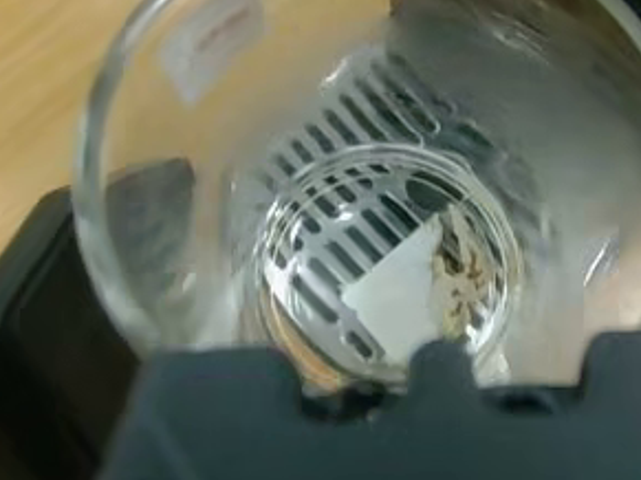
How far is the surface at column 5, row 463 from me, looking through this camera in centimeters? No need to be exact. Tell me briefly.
About 9 centimetres.
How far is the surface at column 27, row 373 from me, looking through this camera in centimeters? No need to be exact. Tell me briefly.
About 8 centimetres.
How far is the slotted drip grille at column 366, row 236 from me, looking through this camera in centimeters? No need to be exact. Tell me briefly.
About 15 centimetres.
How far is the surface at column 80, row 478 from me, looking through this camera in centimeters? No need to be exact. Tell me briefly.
About 10 centimetres.
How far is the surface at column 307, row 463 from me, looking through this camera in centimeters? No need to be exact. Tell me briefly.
About 5 centimetres.
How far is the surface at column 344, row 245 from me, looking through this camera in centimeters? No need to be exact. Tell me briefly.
About 15 centimetres.
